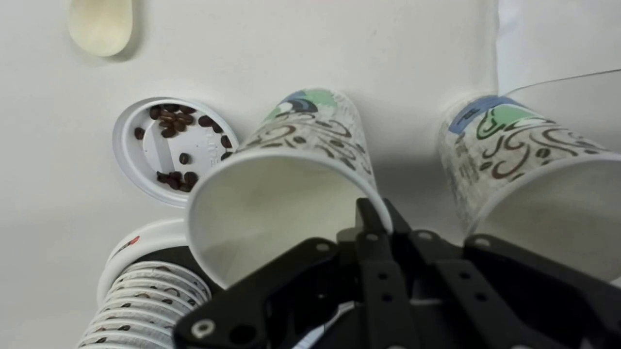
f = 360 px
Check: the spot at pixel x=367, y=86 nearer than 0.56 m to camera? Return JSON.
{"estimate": true}

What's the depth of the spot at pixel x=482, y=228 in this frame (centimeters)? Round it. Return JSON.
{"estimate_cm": 16}

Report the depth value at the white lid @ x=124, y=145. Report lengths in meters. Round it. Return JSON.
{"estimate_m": 0.26}

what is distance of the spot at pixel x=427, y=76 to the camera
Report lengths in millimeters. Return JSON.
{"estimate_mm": 235}

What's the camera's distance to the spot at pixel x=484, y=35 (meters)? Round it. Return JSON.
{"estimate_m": 0.22}

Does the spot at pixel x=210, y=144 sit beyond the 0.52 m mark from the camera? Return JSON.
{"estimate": false}

